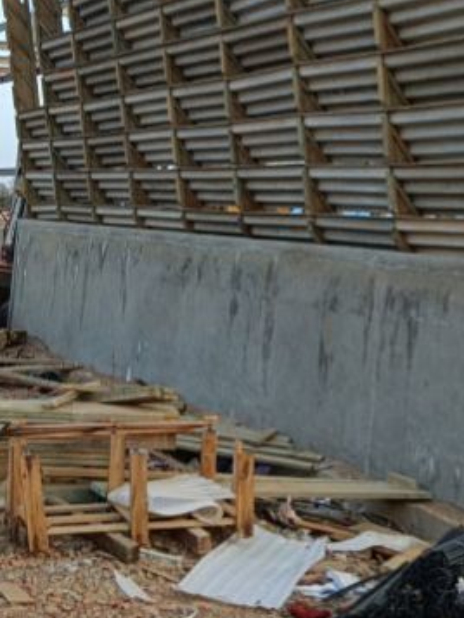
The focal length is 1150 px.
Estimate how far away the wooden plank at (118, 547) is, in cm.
731.2
